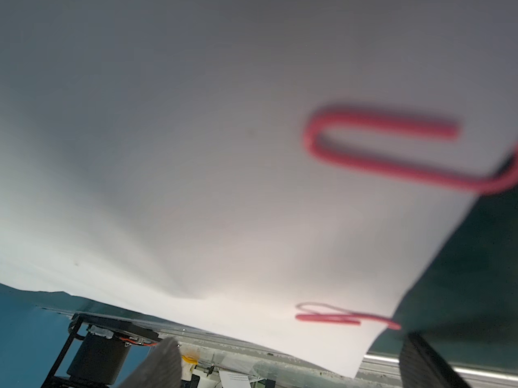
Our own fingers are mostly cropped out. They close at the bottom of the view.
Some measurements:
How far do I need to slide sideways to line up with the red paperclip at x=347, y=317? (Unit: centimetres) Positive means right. 2.0
